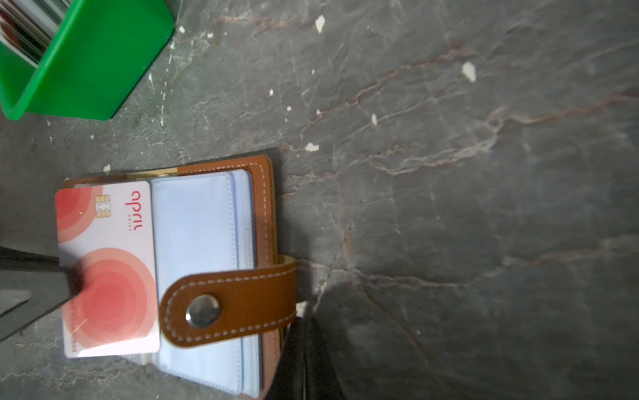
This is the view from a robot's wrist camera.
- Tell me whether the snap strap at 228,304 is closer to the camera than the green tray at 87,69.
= Yes
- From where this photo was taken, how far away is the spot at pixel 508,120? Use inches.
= 2.8
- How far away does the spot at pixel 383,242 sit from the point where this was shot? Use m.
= 0.086
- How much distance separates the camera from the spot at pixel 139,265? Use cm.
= 11.6
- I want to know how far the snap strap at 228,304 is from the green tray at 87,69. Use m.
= 0.131
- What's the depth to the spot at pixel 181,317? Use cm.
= 7.0
